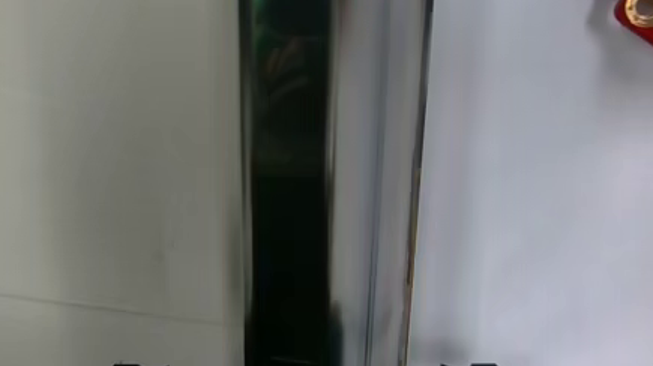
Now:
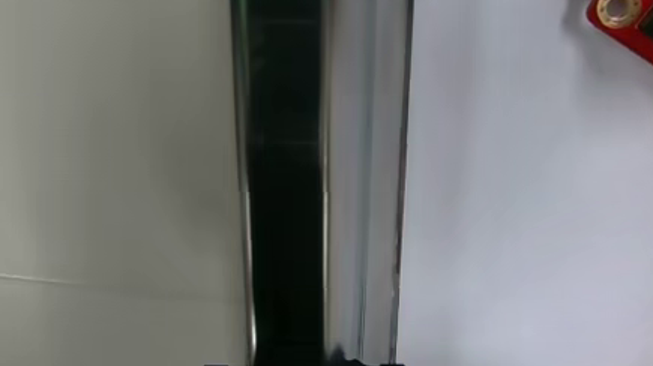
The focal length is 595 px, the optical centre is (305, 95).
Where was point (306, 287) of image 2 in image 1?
moved
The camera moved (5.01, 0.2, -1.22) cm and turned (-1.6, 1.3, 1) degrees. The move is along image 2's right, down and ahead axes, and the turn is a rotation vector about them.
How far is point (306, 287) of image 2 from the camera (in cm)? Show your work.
Same point in image 1: it moved, so can't triangulate
Depth ≈ 7.8 cm
